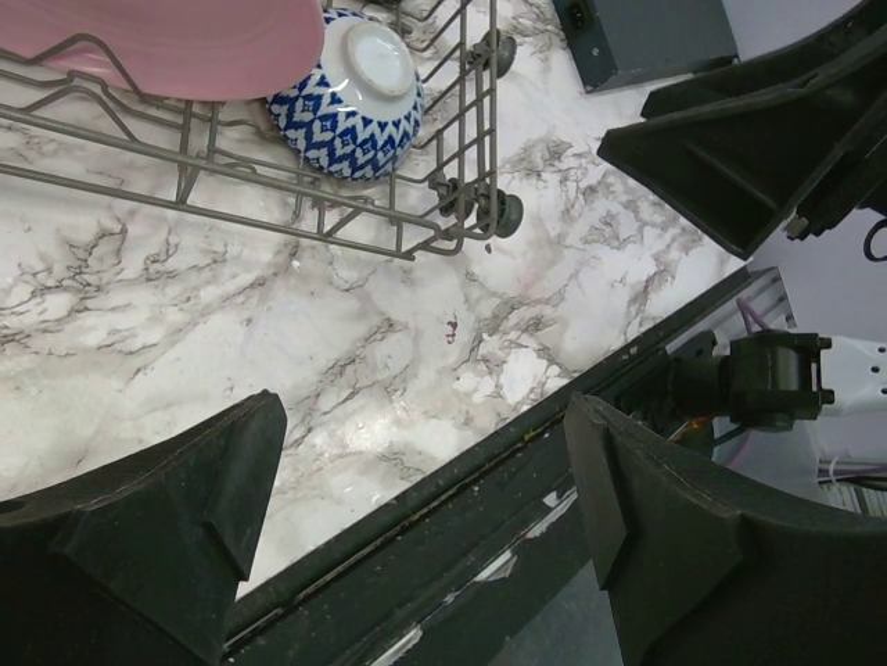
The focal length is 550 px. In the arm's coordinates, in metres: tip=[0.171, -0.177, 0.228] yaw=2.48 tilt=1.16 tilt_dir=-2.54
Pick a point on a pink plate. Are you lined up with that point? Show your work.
Pink plate: pixel (189, 49)
Going straight down, the gripper lands at: (229, 428)
Error right in the picture ≈ -0.049 m
Error up in the picture ≈ 0.201 m
Picture right, in the arm's axes = (cos(yaw), sin(yaw)) = (cos(2.48), sin(2.48)) = (-0.789, 0.614)
Picture up, in the arm's axes = (-sin(yaw), cos(yaw)) = (-0.614, -0.789)
Move = error right * picture right + error up * picture up = -0.049 * (-0.789, 0.614) + 0.201 * (-0.614, -0.789) = (-0.085, -0.189) m
New position = tip + move = (0.171, -0.177) + (-0.085, -0.189) = (0.086, -0.366) m
Distance to move = sqrt((-0.085)^2 + (-0.189)^2) = 0.207 m
Lined up (within 0.02 m)? 0.207 >= 0.02, so no
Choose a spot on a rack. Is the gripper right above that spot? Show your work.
Rack: pixel (441, 201)
Going straight down, the gripper lands at: (229, 428)
Error right in the picture ≈ 0.129 m
Error up in the picture ≈ 0.165 m
Picture right, in the arm's axes = (cos(yaw), sin(yaw)) = (cos(2.48), sin(2.48)) = (-0.789, 0.614)
Picture up, in the arm's axes = (-sin(yaw), cos(yaw)) = (-0.614, -0.789)
Move = error right * picture right + error up * picture up = 0.129 * (-0.789, 0.614) + 0.165 * (-0.614, -0.789) = (-0.203, -0.051) m
New position = tip + move = (0.171, -0.177) + (-0.203, -0.051) = (-0.032, -0.228) m
Distance to move = sqrt((-0.203)^2 + (-0.051)^2) = 0.209 m
Lined up (within 0.02 m)? 0.209 >= 0.02, so no
